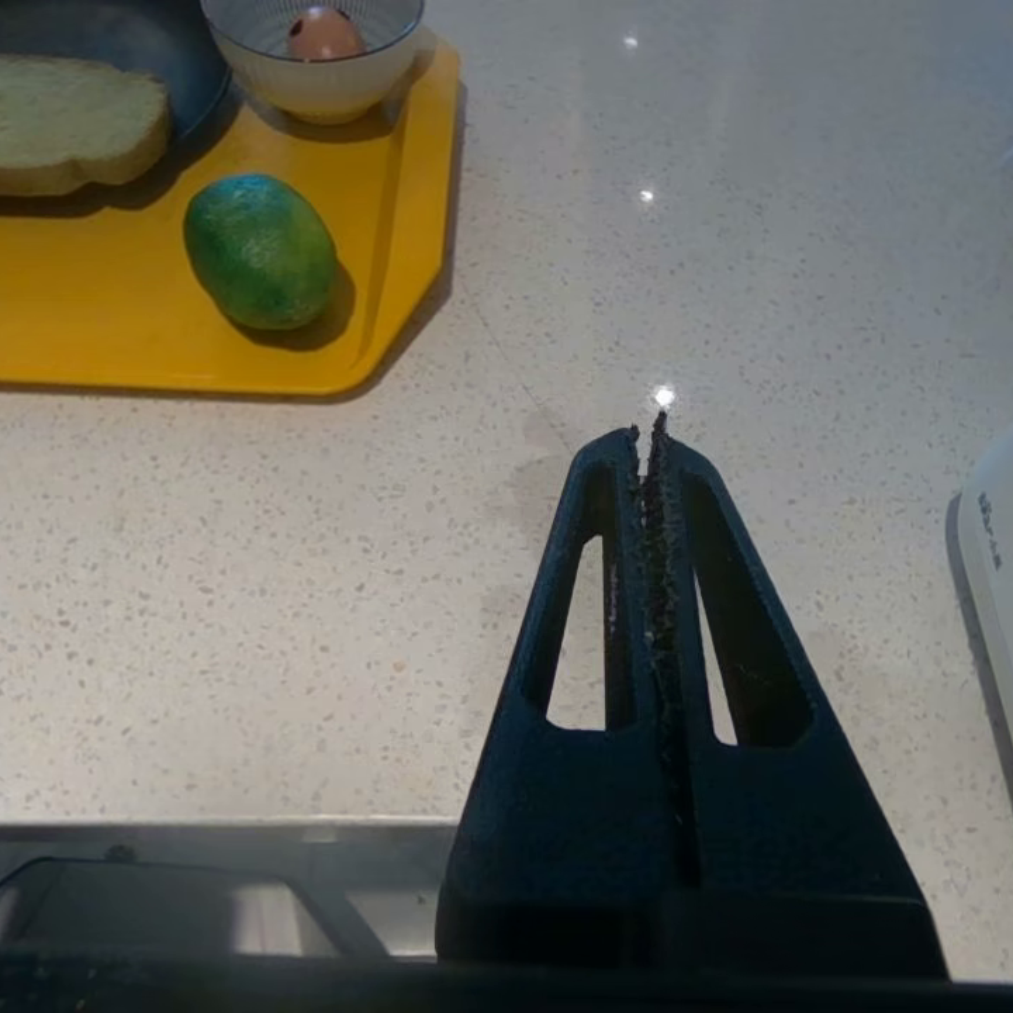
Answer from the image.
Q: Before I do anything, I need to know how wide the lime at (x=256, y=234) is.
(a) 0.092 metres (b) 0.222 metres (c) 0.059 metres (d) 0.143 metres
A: (c) 0.059 metres
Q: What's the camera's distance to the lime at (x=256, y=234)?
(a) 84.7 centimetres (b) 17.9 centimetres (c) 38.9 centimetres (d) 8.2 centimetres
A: (c) 38.9 centimetres
